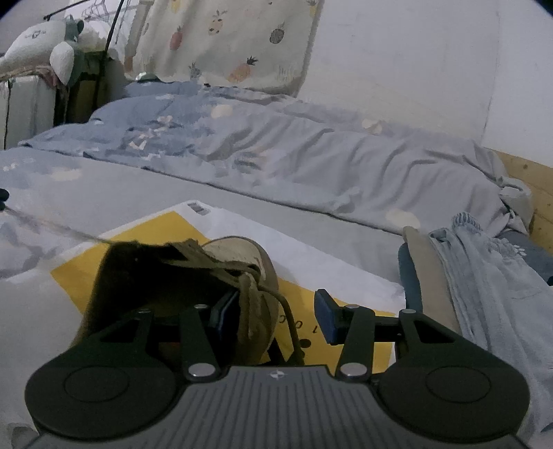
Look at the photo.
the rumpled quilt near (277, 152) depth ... 74.5 cm
